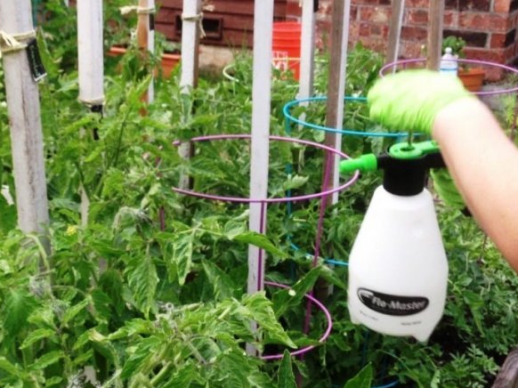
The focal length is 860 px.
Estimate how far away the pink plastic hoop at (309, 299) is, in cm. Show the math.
Edges: (271, 281), (271, 360)
Real size ≈ 18.5 cm
Size in the image = 360 - 281 = 79 px
Distance = focal length * real size / size in the image = 860 * 18.5 / 79 = 201.4 cm
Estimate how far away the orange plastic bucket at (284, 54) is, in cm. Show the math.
Edges: (297, 21), (295, 80)
Real size ≈ 37.0 cm
Size in the image = sqrt((297 - 295)^2 + (80 - 21)^2) = 59 px
Distance = focal length * real size / size in the image = 860 * 37.0 / 59 = 539.3 cm
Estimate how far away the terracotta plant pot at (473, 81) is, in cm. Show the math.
Edges: (458, 75), (485, 75)
Real size ≈ 17.6 cm
Size in the image = 485 - 458 = 27 px
Distance = focal length * real size / size in the image = 860 * 17.6 / 27 = 560.6 cm
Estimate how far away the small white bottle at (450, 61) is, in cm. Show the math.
Edges: (448, 46), (448, 73)
Real size ≈ 13.8 cm
Size in the image = 73 - 46 = 27 px
Distance = focal length * real size / size in the image = 860 * 13.8 / 27 = 439.6 cm
